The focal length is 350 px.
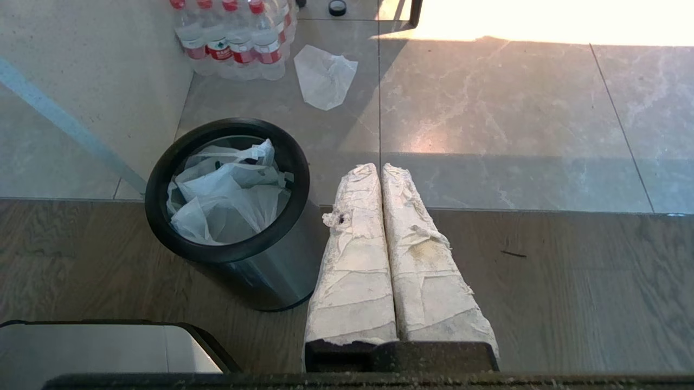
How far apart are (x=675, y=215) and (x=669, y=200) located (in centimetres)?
3.6

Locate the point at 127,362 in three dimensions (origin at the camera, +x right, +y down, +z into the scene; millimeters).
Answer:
(-278, 209, 443)

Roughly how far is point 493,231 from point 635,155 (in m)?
0.44

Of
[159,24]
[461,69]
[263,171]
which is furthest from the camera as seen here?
[461,69]

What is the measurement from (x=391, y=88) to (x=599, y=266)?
2.123 feet

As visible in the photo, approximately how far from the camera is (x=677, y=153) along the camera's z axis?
86.8 centimetres

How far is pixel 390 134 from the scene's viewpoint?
87.7cm

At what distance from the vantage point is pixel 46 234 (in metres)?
0.77

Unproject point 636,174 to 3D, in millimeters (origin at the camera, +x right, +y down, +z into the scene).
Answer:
(703, -56, 840)

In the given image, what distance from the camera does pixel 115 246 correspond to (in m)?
0.76

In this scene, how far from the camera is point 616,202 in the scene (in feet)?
2.66

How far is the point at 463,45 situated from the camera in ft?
3.33

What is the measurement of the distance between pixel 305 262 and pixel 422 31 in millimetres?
814

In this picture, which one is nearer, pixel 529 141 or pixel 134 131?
pixel 134 131

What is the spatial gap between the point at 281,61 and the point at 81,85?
46.1 cm

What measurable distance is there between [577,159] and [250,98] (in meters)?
0.84

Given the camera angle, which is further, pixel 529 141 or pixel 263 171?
pixel 529 141

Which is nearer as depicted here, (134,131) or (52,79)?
(52,79)

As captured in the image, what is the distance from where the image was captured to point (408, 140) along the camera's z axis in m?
0.87

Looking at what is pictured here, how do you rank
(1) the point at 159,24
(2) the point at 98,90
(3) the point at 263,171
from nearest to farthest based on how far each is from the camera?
1. (3) the point at 263,171
2. (2) the point at 98,90
3. (1) the point at 159,24

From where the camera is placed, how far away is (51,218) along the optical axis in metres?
0.78

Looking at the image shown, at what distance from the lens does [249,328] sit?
0.69m

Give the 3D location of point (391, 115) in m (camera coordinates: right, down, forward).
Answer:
(0.114, -0.211, 0.902)
